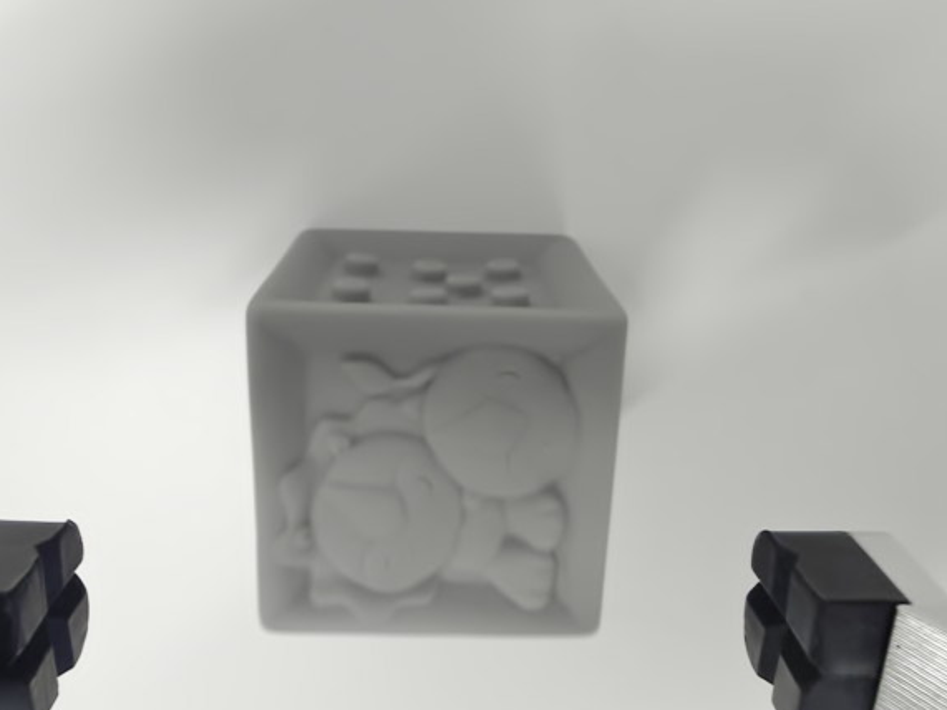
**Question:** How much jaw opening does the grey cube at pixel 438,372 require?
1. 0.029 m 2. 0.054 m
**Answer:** 2

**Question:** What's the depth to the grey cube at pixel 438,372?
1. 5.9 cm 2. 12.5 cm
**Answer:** 2

